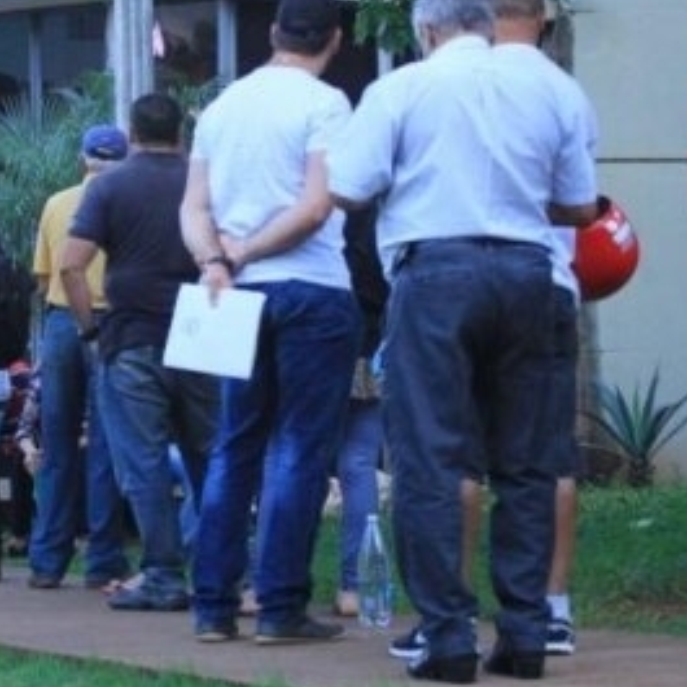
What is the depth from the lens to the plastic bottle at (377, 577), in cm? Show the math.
Edges: (376, 512), (376, 628)
Real span parallel to the image plane ≈ 35.3 cm
Apparent span = 628 − 512 = 116 px
Focal length ≈ 2300 px
Distance from the camera = focal length × real span / apparent span = 2300 × 35.3 / 116 = 699.9 cm
